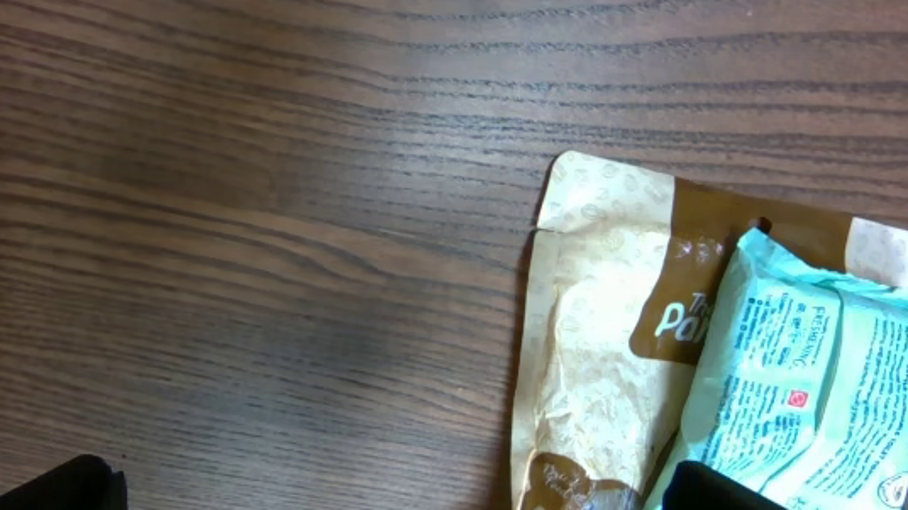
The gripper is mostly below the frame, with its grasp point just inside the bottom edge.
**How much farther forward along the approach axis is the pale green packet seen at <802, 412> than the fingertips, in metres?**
0.070 m forward.

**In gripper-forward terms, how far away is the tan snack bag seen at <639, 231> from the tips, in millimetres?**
Close to 107 mm.

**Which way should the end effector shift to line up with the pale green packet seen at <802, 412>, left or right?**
Easy: right.

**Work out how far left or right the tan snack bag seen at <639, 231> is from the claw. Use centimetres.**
Close to 8.9 cm right.

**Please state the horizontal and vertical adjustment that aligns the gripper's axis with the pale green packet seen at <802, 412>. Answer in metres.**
It's 0.136 m right and 0.039 m down.

